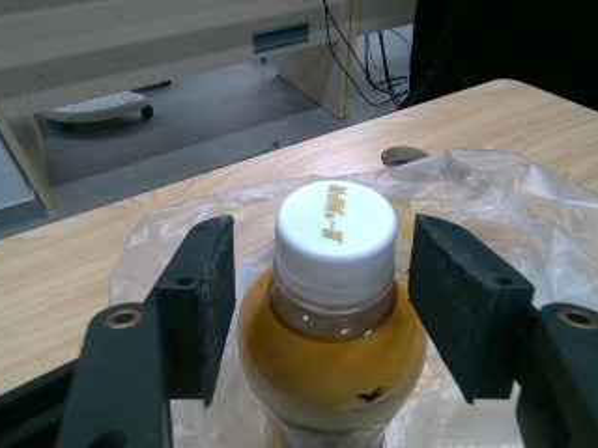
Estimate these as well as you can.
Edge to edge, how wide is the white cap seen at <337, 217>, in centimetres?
2.7
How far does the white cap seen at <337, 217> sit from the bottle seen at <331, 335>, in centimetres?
3.1
